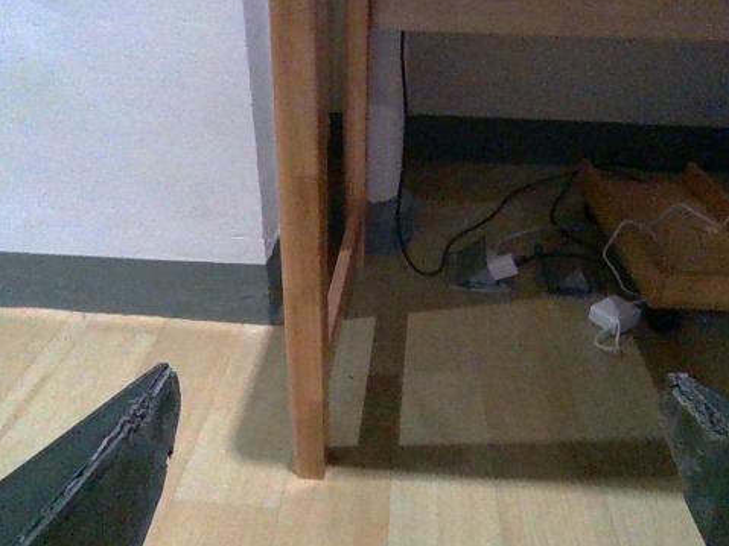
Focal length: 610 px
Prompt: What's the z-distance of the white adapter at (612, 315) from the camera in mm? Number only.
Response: 931

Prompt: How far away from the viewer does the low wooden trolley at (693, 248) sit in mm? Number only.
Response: 1029

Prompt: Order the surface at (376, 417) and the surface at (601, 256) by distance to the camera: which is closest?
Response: surface at (376, 417)

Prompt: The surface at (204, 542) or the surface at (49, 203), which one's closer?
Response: surface at (204, 542)

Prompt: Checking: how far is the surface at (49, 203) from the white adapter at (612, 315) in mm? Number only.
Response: 841

